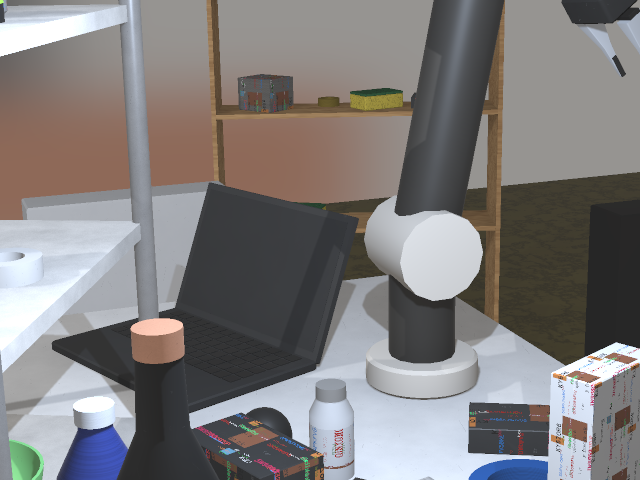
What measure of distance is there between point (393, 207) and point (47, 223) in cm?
39.8

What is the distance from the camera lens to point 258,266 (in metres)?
1.512

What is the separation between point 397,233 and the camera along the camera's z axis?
1284 mm

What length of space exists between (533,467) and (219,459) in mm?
303

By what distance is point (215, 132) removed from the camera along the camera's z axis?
2795 mm

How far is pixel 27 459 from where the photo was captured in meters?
1.046

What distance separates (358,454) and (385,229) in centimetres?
27.1

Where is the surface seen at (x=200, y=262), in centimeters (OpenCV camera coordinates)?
(-16.7, 3.1, 160.0)

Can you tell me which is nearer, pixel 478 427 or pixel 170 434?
pixel 170 434

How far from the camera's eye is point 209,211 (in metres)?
1.608

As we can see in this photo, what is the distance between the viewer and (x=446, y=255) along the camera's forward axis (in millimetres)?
1281

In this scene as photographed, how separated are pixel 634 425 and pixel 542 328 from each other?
2.969 meters

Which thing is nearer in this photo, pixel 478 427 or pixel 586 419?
pixel 586 419

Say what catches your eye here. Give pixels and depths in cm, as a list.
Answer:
- laptop [242, 298]: 152.2 cm

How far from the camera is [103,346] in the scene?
4.826 feet

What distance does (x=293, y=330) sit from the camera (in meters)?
1.442

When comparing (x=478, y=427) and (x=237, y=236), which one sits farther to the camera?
(x=237, y=236)

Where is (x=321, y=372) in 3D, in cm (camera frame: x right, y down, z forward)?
(0.2, 16.2, 140.1)
